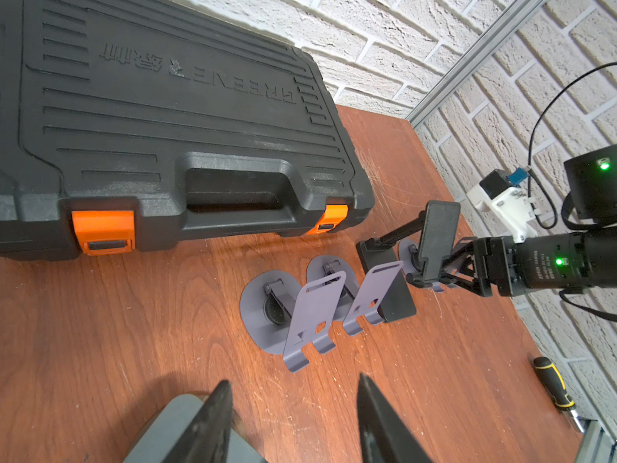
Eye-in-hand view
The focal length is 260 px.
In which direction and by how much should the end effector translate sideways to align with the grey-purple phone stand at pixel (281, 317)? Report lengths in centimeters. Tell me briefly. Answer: Close to 1.8 centimetres to the left.
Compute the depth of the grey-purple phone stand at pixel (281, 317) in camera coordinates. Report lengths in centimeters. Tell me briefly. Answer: Somewhere near 28.5 centimetres.
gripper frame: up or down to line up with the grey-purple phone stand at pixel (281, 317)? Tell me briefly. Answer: Move the gripper down.
